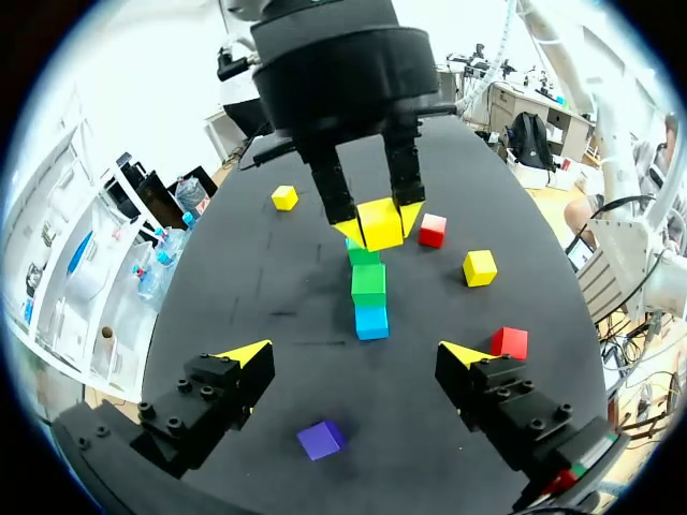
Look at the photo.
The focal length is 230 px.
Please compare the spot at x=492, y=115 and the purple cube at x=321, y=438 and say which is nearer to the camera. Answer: the purple cube at x=321, y=438
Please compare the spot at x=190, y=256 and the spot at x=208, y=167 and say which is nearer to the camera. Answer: the spot at x=190, y=256
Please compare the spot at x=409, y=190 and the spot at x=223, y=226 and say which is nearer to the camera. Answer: the spot at x=409, y=190
